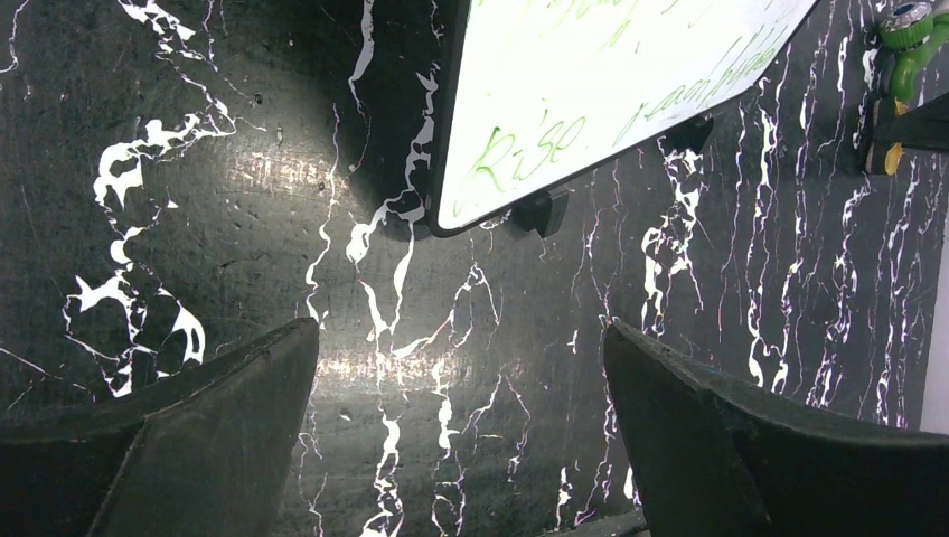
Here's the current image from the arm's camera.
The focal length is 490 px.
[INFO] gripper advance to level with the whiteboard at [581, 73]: 0.12 m.
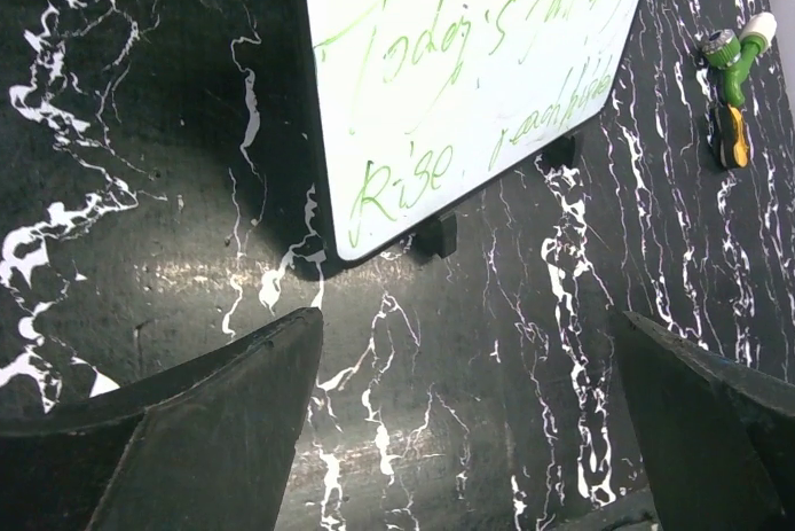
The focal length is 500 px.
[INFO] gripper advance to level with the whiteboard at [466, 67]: 0.16 m.
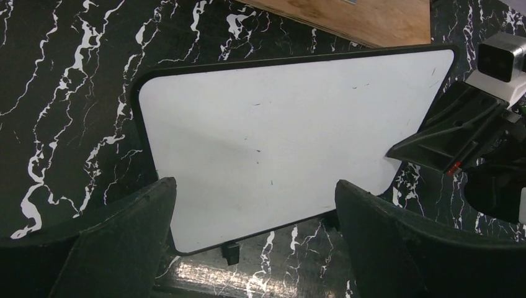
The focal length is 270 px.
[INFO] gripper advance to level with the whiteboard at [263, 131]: 0.07 m.
